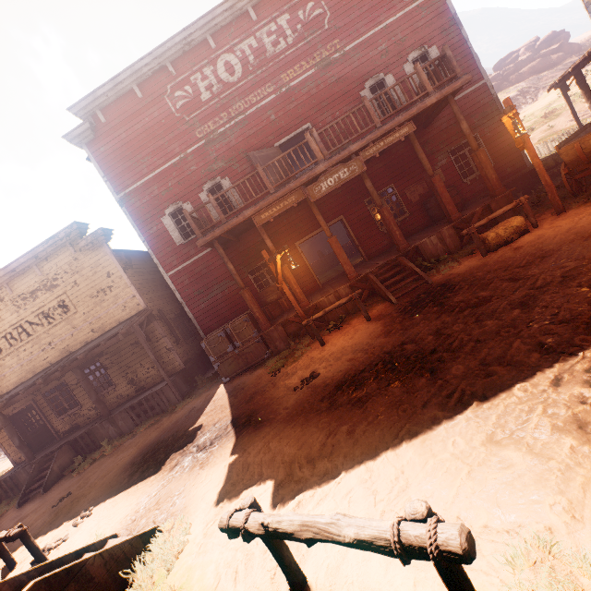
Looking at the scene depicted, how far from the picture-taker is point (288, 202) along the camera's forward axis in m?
9.77

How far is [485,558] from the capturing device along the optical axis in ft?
6.78

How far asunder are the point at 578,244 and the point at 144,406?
14357mm

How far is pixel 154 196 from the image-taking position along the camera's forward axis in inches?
512

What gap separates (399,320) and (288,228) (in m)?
7.39

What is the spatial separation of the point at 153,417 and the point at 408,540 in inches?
496

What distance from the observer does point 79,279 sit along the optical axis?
13414 mm

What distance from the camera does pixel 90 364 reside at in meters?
13.8

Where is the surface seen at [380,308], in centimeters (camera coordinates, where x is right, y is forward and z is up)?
(259, 896, -41)

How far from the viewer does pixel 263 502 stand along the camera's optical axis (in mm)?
3852

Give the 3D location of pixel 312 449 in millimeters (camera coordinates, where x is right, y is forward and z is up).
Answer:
(249, 4312, -2244)

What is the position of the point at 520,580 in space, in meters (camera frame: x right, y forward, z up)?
(1.42, 1.87, -1.80)

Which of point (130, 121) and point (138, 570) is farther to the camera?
point (130, 121)

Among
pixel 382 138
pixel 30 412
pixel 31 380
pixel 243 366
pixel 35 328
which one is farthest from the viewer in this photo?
pixel 30 412

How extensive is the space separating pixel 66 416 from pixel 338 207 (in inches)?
632

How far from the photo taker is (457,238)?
1005 cm

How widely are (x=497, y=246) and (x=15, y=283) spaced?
1913 cm

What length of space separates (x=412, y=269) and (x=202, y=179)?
375 inches

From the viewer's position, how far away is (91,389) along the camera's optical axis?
1213 centimetres

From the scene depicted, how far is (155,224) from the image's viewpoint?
43.1ft

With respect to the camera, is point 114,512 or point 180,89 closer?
point 114,512

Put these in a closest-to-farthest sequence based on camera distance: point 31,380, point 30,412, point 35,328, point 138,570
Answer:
point 138,570, point 31,380, point 35,328, point 30,412

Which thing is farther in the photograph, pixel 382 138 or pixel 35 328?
pixel 35 328
